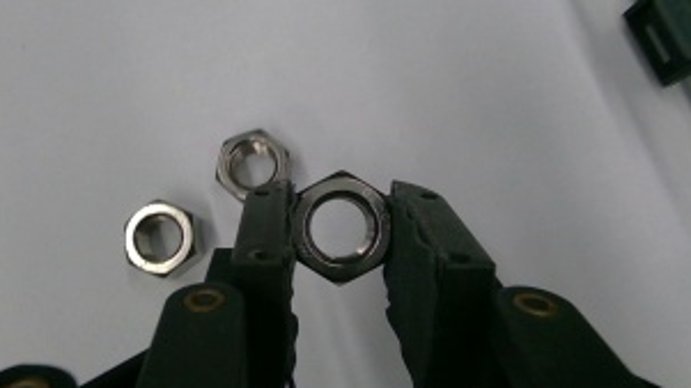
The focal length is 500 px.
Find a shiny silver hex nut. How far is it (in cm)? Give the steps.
Position in the image: (340, 269)
Endpoints: (340, 173), (340, 283)
Size in pixels = 283 - 173 = 110 px
Actual size ~ 2.1 cm
Distance = focal length * actual size / size in pixels = 500 * 2.1 / 110 = 9.5 cm
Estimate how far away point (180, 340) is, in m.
0.06
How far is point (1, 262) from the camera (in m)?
0.15
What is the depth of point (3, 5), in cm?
17.4
